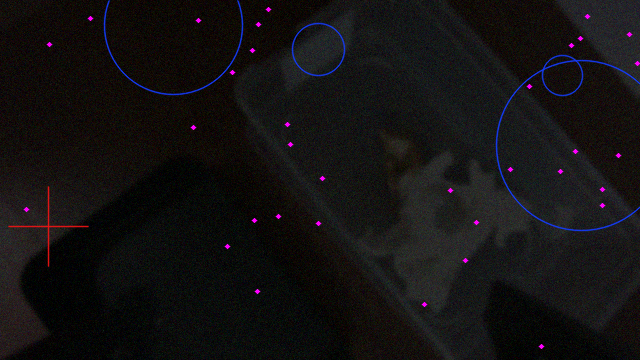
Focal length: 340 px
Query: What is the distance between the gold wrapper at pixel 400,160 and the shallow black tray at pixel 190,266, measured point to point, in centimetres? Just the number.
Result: 23.4
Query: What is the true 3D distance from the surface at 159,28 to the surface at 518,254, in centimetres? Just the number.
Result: 45.7
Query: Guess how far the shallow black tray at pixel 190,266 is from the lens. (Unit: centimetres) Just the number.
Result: 33.6
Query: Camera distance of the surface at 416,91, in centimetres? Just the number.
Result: 37.0
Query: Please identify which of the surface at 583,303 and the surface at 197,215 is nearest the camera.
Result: surface at 583,303
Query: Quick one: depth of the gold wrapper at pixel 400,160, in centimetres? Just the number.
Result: 33.2
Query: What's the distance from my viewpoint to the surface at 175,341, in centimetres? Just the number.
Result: 32.6
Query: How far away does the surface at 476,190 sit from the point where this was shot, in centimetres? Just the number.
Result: 33.7
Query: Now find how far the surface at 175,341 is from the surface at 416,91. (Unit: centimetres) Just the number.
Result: 35.7
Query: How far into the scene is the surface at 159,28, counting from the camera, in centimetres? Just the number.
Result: 36.9
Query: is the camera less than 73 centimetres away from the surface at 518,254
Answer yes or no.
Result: Yes.
